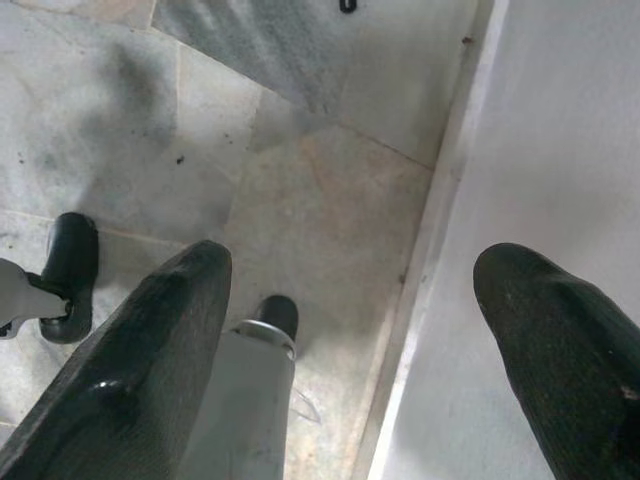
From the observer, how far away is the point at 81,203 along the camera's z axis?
2.043ft

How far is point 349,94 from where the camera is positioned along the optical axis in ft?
2.077

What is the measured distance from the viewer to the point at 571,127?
0.357 m

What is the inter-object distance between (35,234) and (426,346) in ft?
1.964

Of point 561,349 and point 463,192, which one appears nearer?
point 561,349

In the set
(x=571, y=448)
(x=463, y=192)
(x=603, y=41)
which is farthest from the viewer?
(x=463, y=192)

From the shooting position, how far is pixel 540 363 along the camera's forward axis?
7.4 cm

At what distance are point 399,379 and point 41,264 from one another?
22.01 inches

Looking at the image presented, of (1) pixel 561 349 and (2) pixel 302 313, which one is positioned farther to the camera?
(2) pixel 302 313

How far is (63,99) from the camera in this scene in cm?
62.2

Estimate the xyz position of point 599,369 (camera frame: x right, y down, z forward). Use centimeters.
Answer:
(4.3, 2.1, 6.0)

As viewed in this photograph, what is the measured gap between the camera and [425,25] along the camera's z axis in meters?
0.641

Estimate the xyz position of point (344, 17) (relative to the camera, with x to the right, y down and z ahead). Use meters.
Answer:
(0.043, -0.338, 0.635)

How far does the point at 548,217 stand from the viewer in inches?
14.09

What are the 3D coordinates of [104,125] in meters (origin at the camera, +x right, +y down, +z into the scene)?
(-0.326, -0.165, 0.623)

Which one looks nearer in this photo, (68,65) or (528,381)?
(528,381)

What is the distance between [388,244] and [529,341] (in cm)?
55.8

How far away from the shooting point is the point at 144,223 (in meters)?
0.624

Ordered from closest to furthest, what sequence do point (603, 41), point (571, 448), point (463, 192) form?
point (571, 448) < point (603, 41) < point (463, 192)

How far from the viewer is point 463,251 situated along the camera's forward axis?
516 mm

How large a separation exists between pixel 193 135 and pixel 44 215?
10.18 inches

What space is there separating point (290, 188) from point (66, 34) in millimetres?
415

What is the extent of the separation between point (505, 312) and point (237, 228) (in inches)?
22.17
